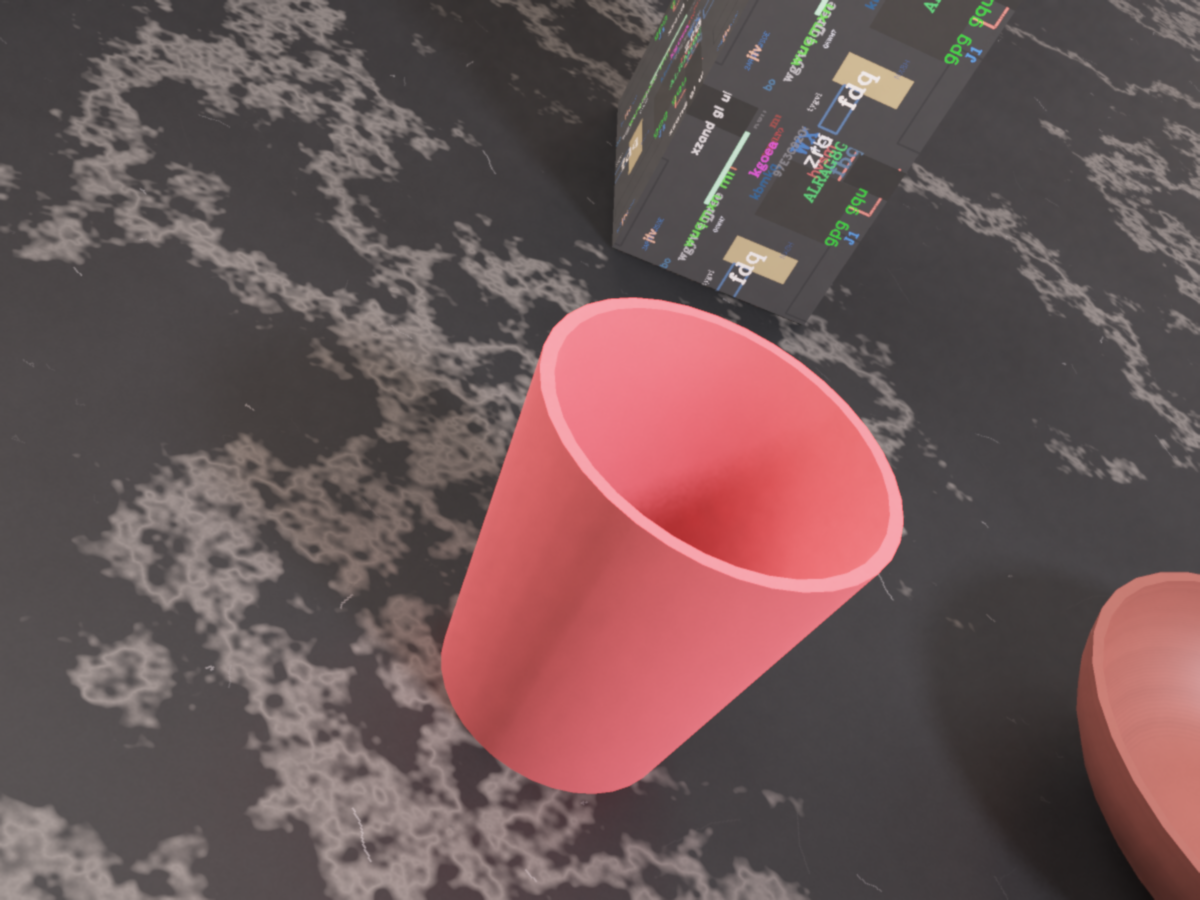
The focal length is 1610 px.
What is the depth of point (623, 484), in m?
0.360
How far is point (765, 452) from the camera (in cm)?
34.8
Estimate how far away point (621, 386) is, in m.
0.343
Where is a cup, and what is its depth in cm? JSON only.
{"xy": [622, 601], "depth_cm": 29.3}
